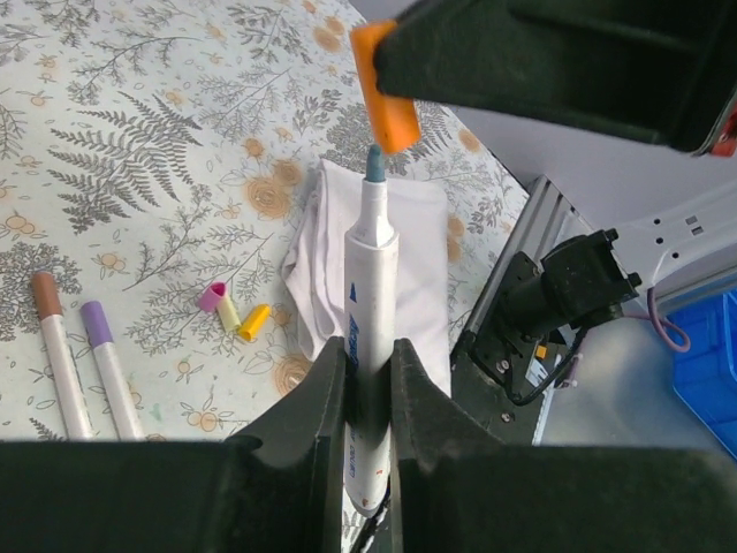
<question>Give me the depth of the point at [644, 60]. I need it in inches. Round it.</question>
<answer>about 5 in</answer>
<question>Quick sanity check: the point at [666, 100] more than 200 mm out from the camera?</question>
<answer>no</answer>
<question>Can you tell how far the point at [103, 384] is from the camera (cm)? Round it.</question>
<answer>about 32 cm</answer>
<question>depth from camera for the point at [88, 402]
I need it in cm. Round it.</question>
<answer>about 31 cm</answer>
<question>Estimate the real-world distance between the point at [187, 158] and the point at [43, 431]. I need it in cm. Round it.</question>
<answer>about 24 cm</answer>
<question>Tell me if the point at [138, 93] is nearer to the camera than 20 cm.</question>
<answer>no</answer>
